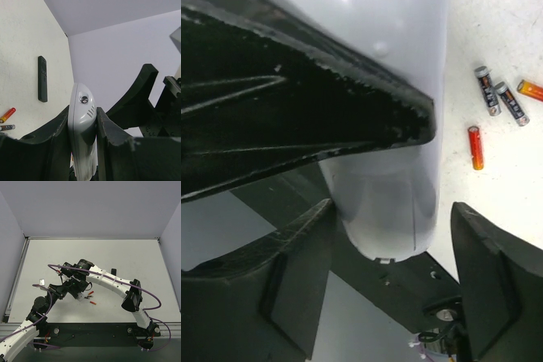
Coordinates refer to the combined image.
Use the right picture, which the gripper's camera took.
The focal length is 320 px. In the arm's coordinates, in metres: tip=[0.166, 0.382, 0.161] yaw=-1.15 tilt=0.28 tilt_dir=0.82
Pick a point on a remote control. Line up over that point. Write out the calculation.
Remote control: at (385, 186)
Going straight down, the gripper lands at: (392, 206)
Error right in the image ≈ 0.002 m
Error up in the image ≈ 0.033 m
Image right, in the arm's axes = (cos(yaw), sin(yaw)) = (cos(-1.15), sin(-1.15)) = (0.408, -0.913)
Image up, in the arm's axes = (-sin(yaw), cos(yaw)) = (0.913, 0.408)
Move = error right × image right + error up × image up = 0.002 × (0.408, -0.913) + 0.033 × (0.913, 0.408) = (0.031, 0.012) m
Goal = tip + move = (0.166, 0.382) + (0.031, 0.012) = (0.197, 0.394) m
Length of the move = √(0.031² + 0.012²) = 0.033 m
Already lined up (within 0.02 m)? 0.033 ≥ 0.02, so no
